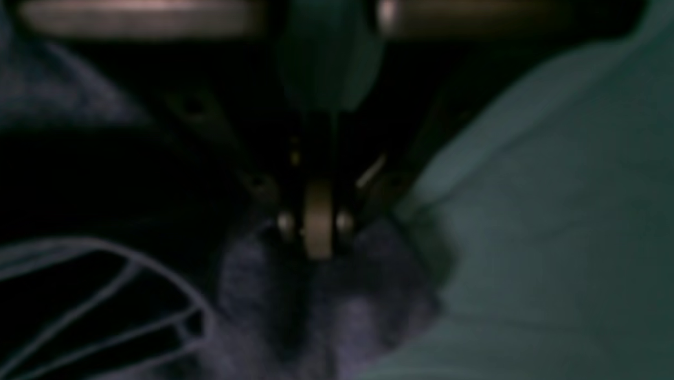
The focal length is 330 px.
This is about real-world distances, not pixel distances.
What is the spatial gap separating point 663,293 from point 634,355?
3.0 centimetres

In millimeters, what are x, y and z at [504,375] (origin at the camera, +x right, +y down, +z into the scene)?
(70, 78, 148)

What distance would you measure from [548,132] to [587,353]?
9.6 cm

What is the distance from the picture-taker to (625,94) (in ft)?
0.499

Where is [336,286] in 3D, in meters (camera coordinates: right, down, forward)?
(0.000, 0.040, 0.134)

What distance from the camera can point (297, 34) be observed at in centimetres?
13.0

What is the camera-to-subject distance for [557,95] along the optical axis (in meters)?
0.148

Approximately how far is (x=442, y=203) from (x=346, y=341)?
6.9 cm

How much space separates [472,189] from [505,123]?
3.0 cm

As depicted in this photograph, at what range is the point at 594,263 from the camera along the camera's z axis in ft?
0.500

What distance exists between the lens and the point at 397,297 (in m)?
0.139

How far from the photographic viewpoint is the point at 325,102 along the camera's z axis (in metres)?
0.133

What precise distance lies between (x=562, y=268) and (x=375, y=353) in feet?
0.287

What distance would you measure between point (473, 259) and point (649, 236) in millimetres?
79

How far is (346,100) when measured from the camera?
134 millimetres

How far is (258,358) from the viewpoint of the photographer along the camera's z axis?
0.408ft

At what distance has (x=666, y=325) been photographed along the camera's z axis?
6.22 inches

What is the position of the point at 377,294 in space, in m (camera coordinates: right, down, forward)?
(0.017, 0.044, 0.137)
